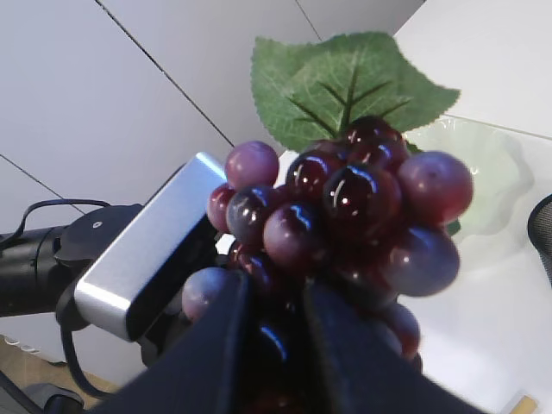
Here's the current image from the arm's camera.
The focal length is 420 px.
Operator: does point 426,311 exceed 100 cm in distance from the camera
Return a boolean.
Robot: False
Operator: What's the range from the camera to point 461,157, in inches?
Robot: 24.3 in.
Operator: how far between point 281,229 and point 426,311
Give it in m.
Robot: 0.471 m.
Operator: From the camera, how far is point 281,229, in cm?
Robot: 10.3 cm.
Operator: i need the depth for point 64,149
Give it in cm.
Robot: 108.9 cm.
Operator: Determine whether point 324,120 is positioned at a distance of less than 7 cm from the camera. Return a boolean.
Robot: False
